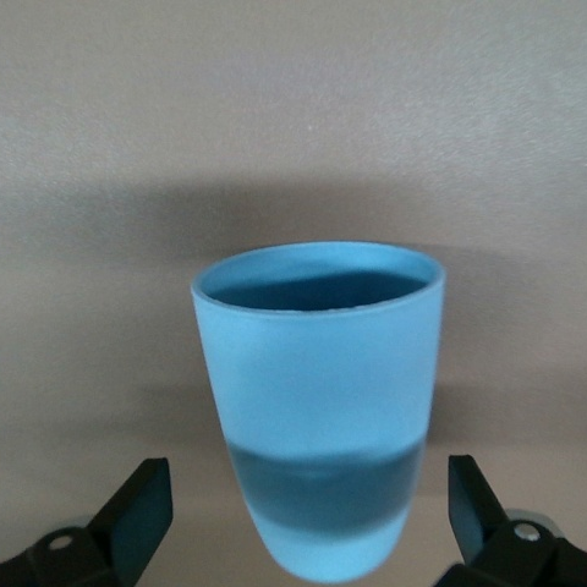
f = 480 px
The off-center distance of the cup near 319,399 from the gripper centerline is 0.004 m to the right.
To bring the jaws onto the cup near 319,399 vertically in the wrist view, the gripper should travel 0.035 m up.
